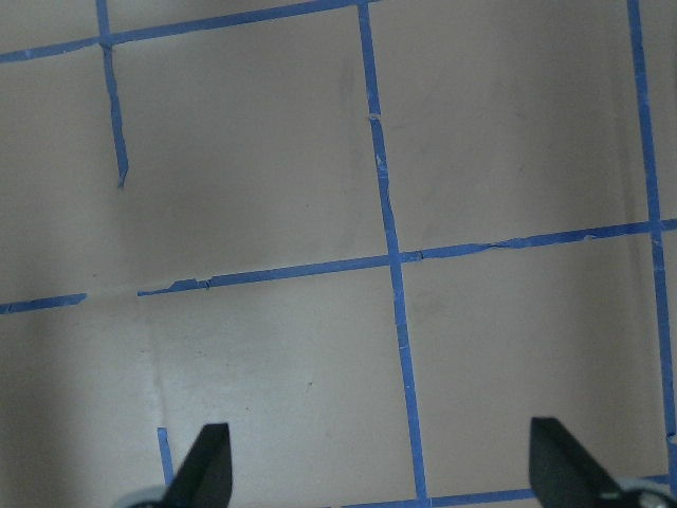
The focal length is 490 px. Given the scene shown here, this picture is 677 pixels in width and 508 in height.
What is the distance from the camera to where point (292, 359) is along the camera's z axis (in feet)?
1.558

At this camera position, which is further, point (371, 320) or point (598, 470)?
point (371, 320)

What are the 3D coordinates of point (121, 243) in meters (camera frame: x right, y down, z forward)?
(-0.212, -0.011, 0.477)

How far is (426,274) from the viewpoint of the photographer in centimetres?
46.2

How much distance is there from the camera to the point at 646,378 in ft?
1.500

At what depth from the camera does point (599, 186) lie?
44.8cm

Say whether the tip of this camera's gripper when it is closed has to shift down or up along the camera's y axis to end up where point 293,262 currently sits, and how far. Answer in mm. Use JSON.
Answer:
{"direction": "up", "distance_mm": 51}

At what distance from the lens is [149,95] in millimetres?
465

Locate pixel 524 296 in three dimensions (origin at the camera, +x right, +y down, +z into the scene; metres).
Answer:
(0.172, 0.039, 0.458)

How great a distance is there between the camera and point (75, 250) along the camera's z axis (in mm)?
480

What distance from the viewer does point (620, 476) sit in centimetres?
46.5

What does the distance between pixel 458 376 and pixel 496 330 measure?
0.184 ft

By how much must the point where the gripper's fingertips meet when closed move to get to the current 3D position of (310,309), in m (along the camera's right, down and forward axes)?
(-0.040, -0.006, 0.310)

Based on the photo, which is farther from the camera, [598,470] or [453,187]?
[453,187]

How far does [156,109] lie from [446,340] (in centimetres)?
35.2

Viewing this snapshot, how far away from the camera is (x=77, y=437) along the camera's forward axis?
49.2 centimetres

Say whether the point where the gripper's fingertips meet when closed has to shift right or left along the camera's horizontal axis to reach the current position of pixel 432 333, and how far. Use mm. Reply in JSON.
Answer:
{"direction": "right", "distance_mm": 75}

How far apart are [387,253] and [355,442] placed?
0.187 meters

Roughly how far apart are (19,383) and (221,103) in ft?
1.134

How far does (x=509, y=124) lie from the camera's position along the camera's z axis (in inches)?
17.66

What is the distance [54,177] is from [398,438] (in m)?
0.419

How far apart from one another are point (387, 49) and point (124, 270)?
0.326m

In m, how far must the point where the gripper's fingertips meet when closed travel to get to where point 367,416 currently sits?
0.330

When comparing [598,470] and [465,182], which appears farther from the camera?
[465,182]

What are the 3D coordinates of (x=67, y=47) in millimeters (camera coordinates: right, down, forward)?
(-260, -199, 467)
